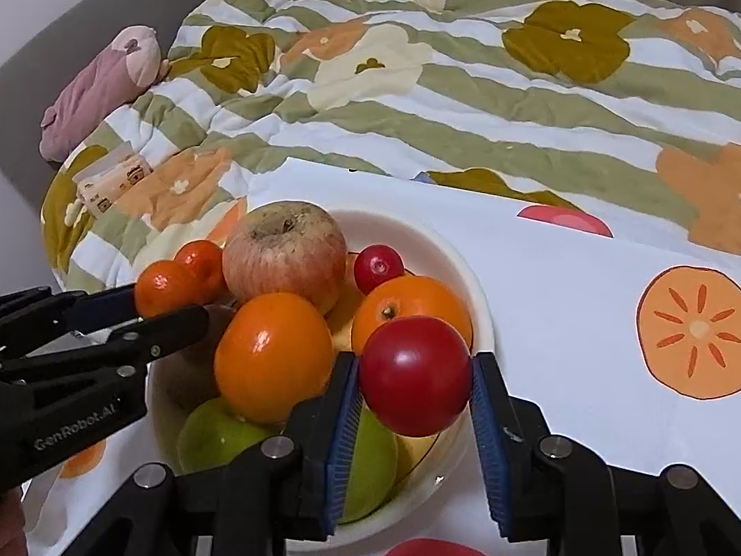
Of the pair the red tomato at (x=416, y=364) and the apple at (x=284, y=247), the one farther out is the apple.
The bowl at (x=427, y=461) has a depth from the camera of 172 mm.
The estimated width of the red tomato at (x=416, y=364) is 31 mm.
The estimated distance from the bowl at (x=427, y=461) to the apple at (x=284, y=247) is 124 mm.
